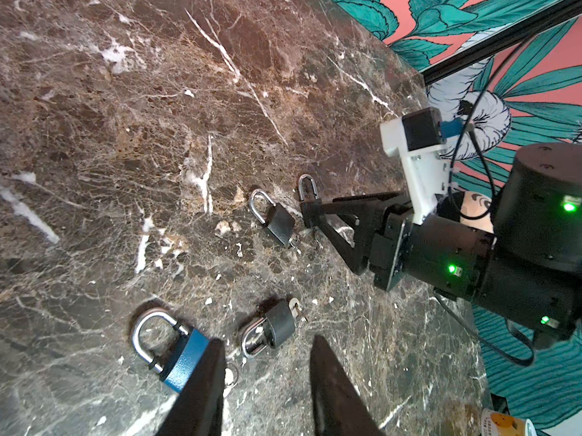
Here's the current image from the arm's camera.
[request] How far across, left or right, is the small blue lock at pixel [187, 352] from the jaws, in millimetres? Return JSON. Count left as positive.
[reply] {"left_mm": 53}
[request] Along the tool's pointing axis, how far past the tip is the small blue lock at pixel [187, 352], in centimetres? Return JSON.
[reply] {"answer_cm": 7.6}
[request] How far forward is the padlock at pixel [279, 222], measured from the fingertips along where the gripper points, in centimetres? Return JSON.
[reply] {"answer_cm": 18.8}
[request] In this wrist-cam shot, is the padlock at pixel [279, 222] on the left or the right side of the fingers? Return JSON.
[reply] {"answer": "right"}
